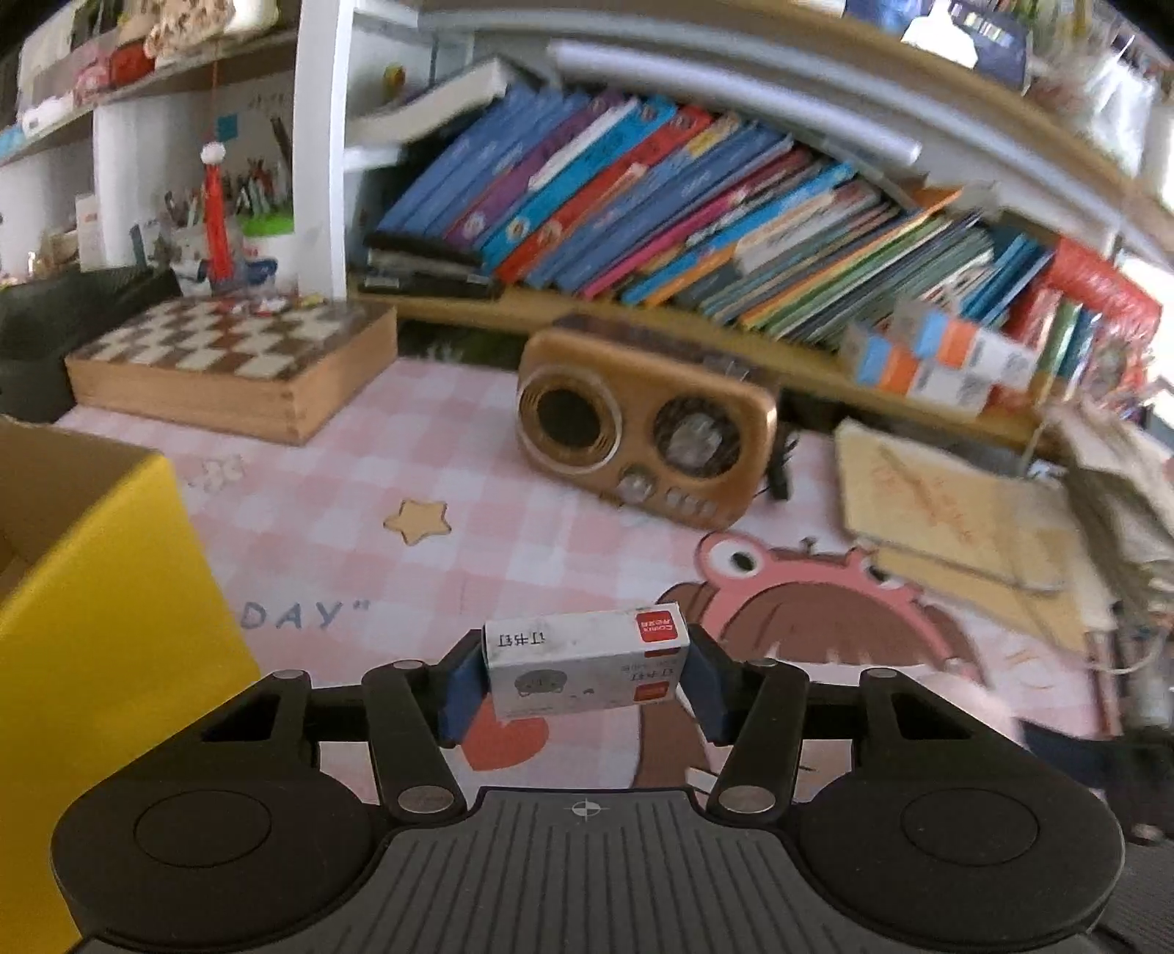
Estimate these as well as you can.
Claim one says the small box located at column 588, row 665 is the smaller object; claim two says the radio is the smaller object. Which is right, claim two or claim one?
claim one
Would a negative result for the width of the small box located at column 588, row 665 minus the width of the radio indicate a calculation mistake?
no
